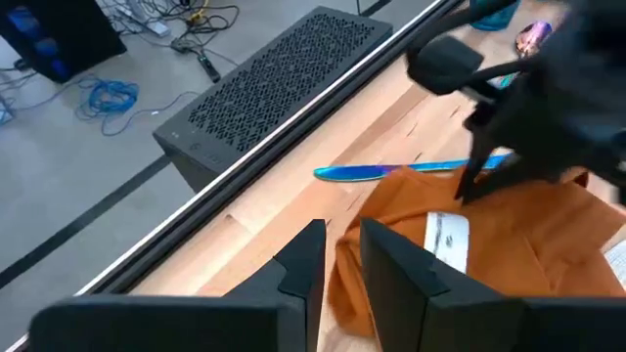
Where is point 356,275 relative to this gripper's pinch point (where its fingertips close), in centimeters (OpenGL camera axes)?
(2.6, -6.6, -16.9)

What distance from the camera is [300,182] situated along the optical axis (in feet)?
1.198

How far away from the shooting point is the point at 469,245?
266mm

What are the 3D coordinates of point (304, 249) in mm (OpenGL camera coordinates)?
(-3, -18, -79)

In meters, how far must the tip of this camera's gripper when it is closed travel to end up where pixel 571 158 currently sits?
0.134

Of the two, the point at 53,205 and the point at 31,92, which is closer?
the point at 53,205

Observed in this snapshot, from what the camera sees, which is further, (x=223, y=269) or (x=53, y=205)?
(x=53, y=205)

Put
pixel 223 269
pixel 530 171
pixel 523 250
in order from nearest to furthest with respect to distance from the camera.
pixel 530 171 → pixel 523 250 → pixel 223 269

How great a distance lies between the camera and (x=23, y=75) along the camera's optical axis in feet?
6.462

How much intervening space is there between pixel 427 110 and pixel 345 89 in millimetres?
112

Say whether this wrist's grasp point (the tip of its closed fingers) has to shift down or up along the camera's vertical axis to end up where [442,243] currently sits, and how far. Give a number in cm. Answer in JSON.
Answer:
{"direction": "down", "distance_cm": 3.4}

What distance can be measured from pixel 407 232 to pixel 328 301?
0.094 metres

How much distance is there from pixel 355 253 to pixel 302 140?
0.571ft

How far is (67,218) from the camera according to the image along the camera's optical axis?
1280 millimetres

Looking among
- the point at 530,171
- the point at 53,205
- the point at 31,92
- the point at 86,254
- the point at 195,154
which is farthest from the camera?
the point at 31,92

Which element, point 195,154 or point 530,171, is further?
point 195,154

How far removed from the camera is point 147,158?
56.08 inches

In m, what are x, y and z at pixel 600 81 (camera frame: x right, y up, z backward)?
(0.141, 0.048, -0.156)

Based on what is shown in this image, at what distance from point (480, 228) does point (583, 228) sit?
0.079 m

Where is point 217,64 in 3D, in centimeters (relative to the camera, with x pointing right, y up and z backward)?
(-55.9, 65.7, -180.2)

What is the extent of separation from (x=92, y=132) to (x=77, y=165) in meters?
0.215

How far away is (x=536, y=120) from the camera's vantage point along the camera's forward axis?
0.536ft

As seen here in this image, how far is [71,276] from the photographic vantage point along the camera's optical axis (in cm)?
112.7

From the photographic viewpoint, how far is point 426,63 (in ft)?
0.726

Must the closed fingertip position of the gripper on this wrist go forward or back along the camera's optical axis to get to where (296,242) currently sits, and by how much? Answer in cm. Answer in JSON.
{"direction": "back", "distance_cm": 2.6}

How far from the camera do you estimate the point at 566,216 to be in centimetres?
26.1

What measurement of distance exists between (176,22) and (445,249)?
7.991 feet
